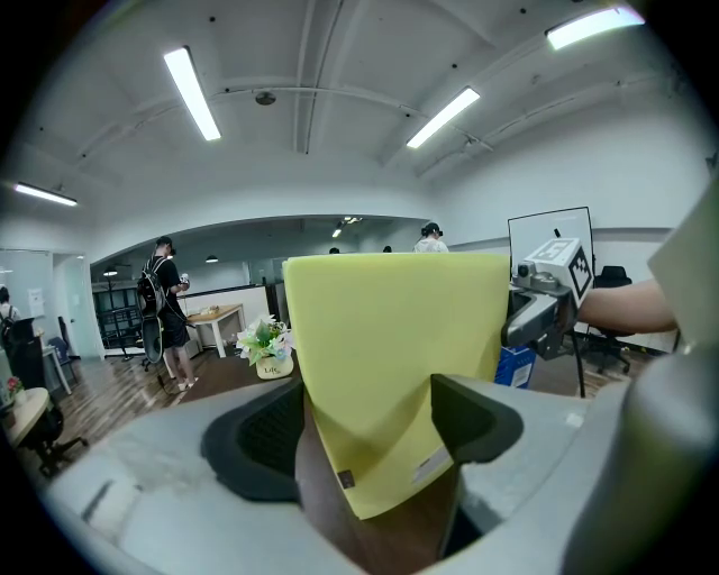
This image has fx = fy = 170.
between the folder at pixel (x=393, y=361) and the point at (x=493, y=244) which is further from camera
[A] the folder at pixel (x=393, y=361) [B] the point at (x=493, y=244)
B
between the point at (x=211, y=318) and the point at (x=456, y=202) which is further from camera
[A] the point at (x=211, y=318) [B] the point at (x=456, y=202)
B
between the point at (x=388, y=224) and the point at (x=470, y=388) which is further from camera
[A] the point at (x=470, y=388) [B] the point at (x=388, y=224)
B
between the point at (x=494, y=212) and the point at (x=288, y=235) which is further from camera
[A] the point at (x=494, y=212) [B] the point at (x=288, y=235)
B
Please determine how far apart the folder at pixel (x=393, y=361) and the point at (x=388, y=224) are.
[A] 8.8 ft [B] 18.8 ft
B
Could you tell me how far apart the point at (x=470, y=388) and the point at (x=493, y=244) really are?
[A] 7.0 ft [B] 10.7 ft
B
